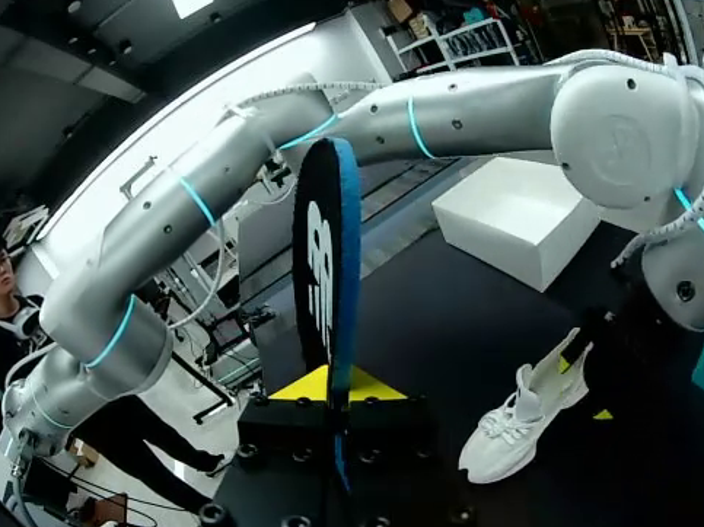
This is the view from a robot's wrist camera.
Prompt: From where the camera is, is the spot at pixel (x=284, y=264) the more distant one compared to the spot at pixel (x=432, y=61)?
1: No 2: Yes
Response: 1

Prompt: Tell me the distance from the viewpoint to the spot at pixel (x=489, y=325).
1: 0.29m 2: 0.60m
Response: 2

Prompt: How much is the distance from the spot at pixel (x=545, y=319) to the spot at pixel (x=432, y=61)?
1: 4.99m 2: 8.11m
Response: 1

